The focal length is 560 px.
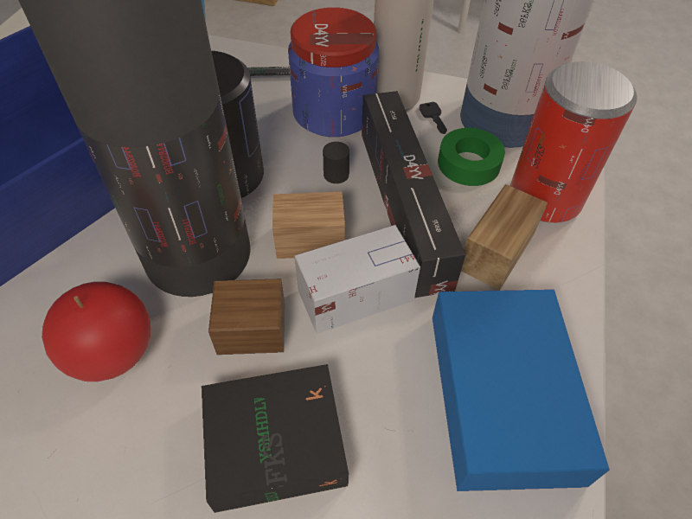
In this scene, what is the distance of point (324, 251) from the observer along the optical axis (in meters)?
0.41

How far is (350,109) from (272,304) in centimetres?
22.5

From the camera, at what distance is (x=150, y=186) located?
34.7 cm

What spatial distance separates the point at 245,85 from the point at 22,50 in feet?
0.86

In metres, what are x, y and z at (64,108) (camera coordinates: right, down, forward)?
(-0.289, -0.155, 0.579)

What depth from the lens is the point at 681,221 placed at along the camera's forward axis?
169.6 cm

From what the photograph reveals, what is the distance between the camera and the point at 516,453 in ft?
1.10

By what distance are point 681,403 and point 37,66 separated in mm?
1458

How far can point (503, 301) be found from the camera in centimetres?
40.1

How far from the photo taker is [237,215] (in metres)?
0.42

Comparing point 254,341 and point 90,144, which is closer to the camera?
point 90,144

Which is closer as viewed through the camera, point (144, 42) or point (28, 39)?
point (144, 42)

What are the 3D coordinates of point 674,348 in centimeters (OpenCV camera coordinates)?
(83.5, 22.6, 143.6)

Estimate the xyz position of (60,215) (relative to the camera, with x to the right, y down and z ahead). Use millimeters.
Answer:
(-232, -36, 459)

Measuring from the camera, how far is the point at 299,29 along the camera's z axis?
50.6cm

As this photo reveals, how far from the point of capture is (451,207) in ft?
1.66

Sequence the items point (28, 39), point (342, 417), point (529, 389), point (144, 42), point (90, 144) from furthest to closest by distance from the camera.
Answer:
1. point (28, 39)
2. point (342, 417)
3. point (529, 389)
4. point (90, 144)
5. point (144, 42)

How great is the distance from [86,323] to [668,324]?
1.51 meters

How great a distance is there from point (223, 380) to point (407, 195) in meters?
0.20

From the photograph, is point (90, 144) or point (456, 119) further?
point (456, 119)

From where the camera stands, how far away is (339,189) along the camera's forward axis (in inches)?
20.38

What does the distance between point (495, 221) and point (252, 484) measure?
0.26 m

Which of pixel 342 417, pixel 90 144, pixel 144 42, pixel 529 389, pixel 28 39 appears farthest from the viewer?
pixel 28 39
